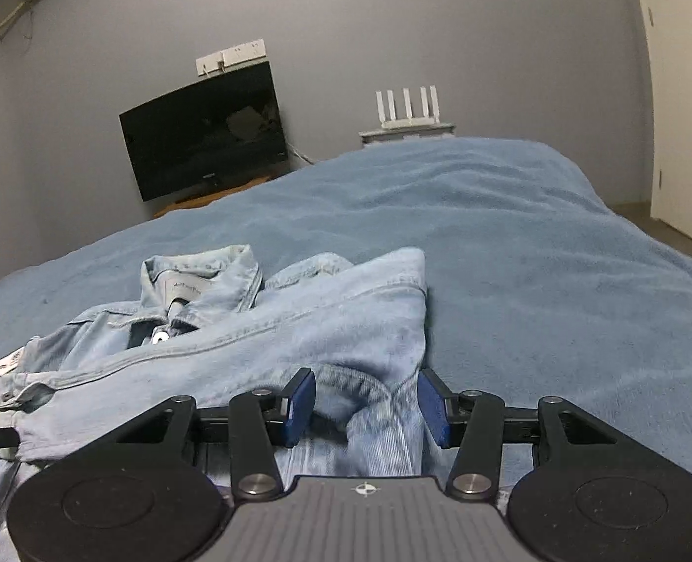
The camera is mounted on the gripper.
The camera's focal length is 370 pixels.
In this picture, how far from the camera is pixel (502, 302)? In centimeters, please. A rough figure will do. 32 centimeters
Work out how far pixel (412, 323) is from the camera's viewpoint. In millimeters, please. 281 millimeters
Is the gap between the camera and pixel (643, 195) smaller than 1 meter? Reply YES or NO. NO
